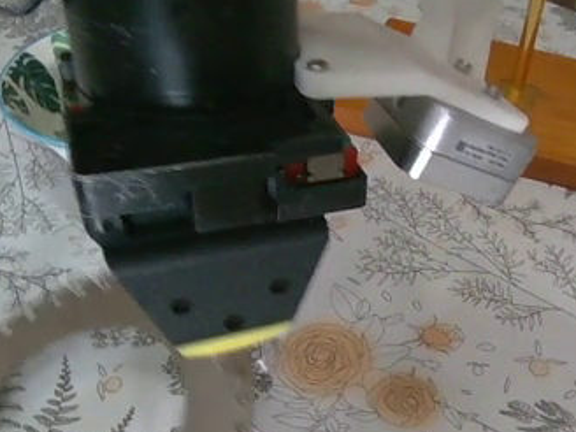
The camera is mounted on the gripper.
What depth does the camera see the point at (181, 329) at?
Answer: Around 19.9 cm.
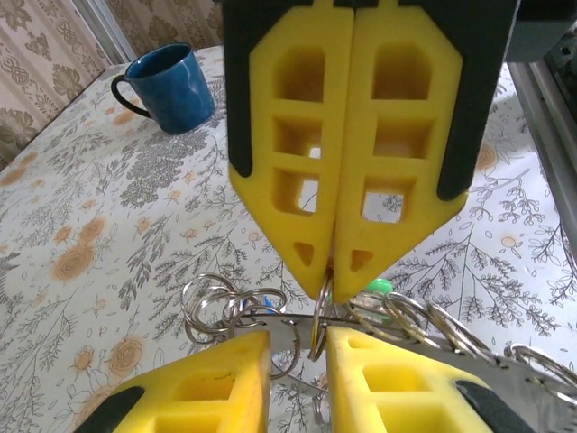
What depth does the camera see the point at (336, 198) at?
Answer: Around 7.5 cm.
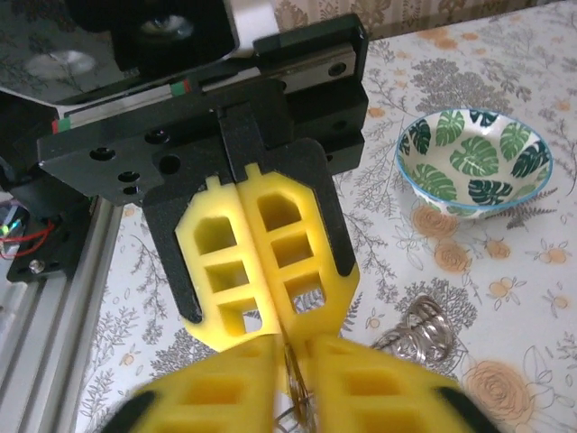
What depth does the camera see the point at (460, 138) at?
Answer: Around 34.4 cm.
